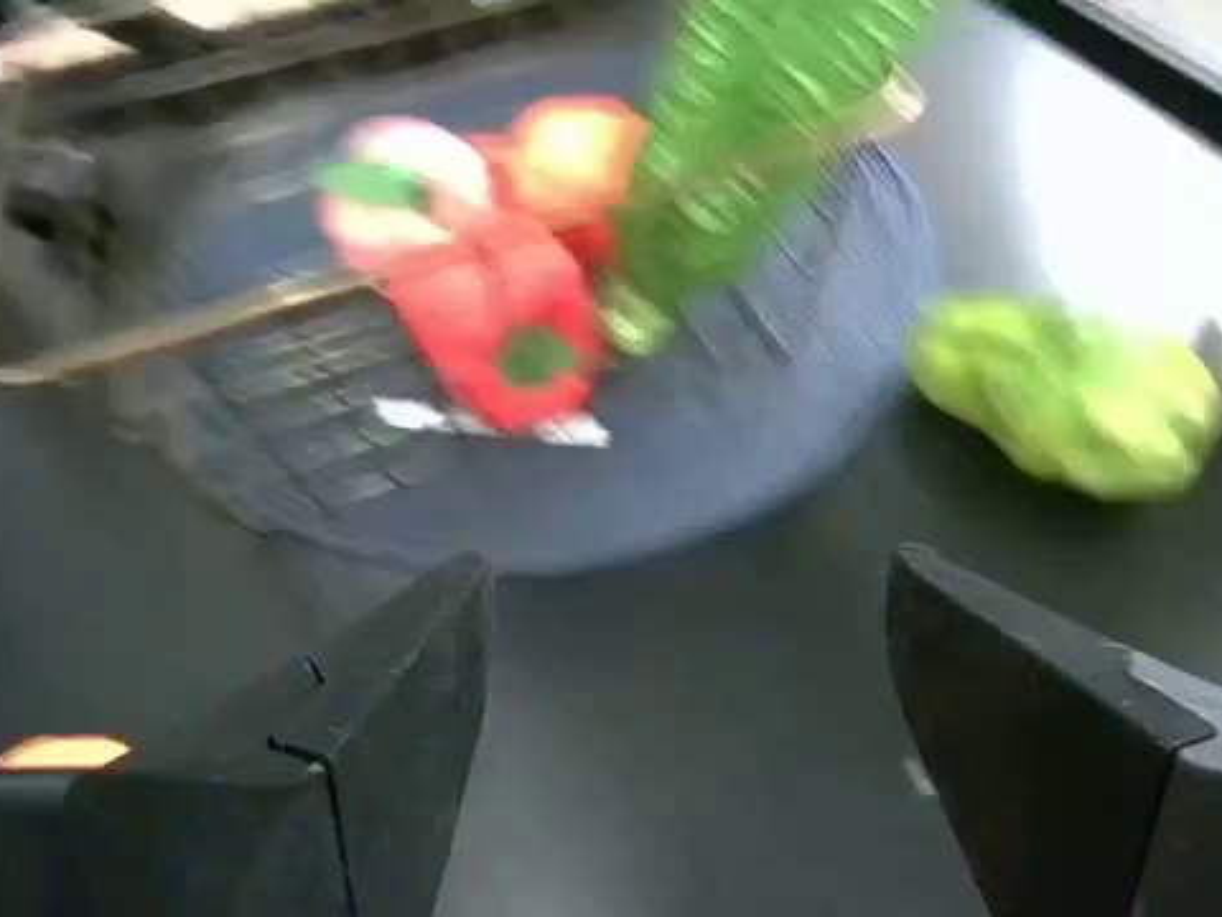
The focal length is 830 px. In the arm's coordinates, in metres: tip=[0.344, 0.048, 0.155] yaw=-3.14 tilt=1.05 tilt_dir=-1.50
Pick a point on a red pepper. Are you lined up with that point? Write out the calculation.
Red pepper: at (490, 294)
Spot straight below the gripper: (730, 882)
Offset right in the picture ~ -0.071 m
Offset up in the picture ~ 0.178 m
Picture right, in the arm's axes = (cos(yaw), sin(yaw)) = (cos(-3.14), sin(-3.14)) = (-1.000, -0.002)
Picture up, in the arm's axes = (-sin(yaw), cos(yaw)) = (0.002, -1.000)
Move = offset right * picture right + offset up * picture up = -0.071 * (-1.000, -0.002) + 0.178 * (0.002, -1.000) = (0.071, -0.178) m
Goal = tip + move = (0.344, 0.048) + (0.071, -0.178) = (0.415, -0.130) m
Length of the move = sqrt(0.071**2 + (-0.178)**2) = 0.192 m
Lined up (within 0.02 m)? 0.192 >= 0.02, so no
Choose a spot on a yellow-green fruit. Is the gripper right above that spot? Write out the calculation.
Yellow-green fruit: at (1095, 398)
Spot straight below the gripper: (730, 882)
Offset right in the picture ~ 0.129 m
Offset up in the picture ~ 0.130 m
Picture right, in the arm's axes = (cos(yaw), sin(yaw)) = (cos(-3.14), sin(-3.14)) = (-1.000, -0.002)
Picture up, in the arm's axes = (-sin(yaw), cos(yaw)) = (0.002, -1.000)
Move = offset right * picture right + offset up * picture up = 0.129 * (-1.000, -0.002) + 0.130 * (0.002, -1.000) = (-0.129, -0.130) m
Goal = tip + move = (0.344, 0.048) + (-0.129, -0.130) = (0.215, -0.082) m
Length of the move = sqrt((-0.129)**2 + (-0.130)**2) = 0.183 m
Lined up (within 0.02 m)? 0.183 >= 0.02, so no
